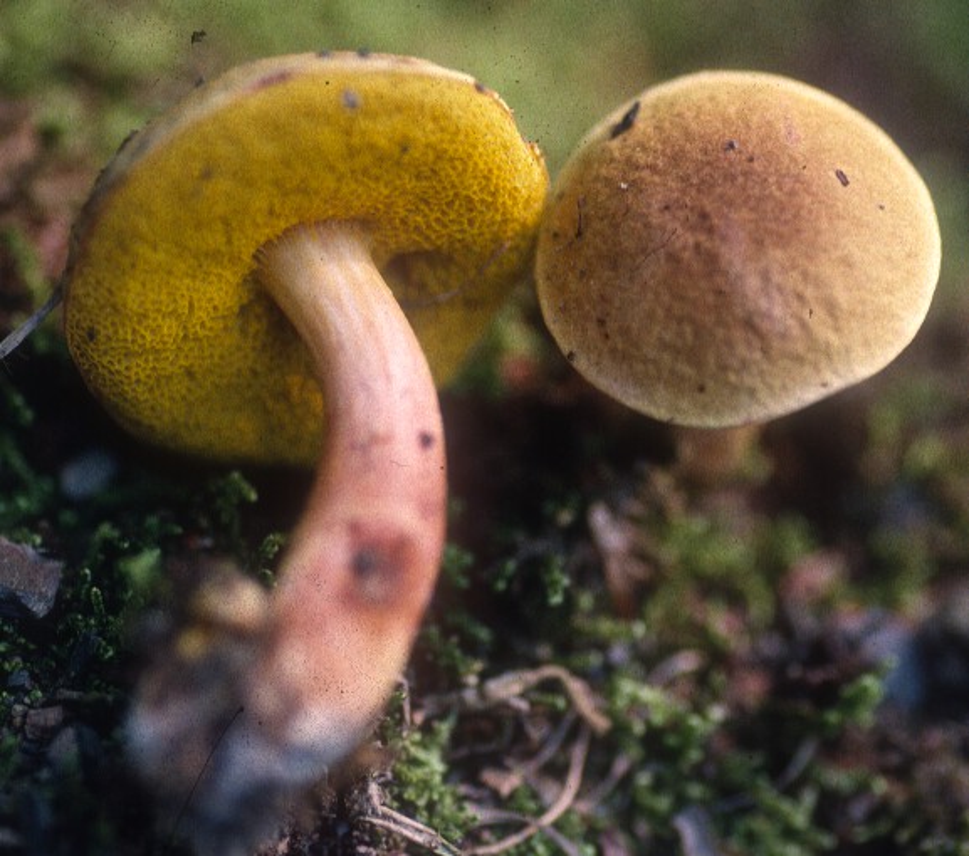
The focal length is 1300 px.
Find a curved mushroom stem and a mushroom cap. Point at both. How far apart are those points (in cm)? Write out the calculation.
Curved mushroom stem: pixel (329, 578), depth ≈ 11.8 cm
Mushroom cap: pixel (262, 187), depth ≈ 12.0 cm
Gap across the image ≈ 3.7 cm
Depth gap = 12.0 - 11.8 = 0.2 cm
Distance = √(gap across the image² + depth gap²) = √(3.7² + 0.2²) = 3.7 cm
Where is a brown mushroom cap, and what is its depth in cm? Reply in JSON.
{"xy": [736, 250], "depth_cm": 13.1}
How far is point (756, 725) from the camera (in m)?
0.15
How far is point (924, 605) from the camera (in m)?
0.17
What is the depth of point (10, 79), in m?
0.17
